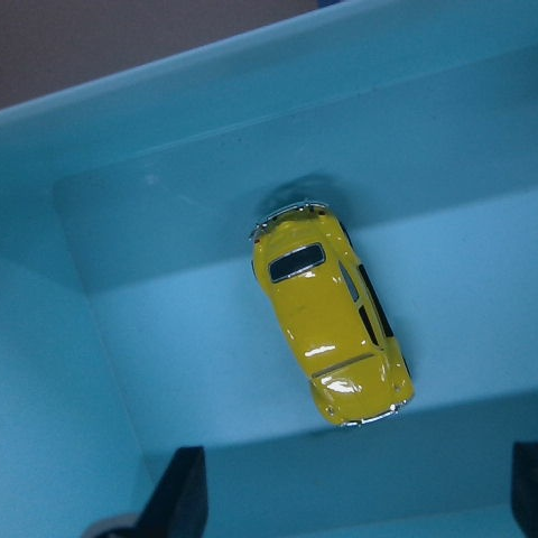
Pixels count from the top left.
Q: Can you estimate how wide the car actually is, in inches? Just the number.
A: 1.8
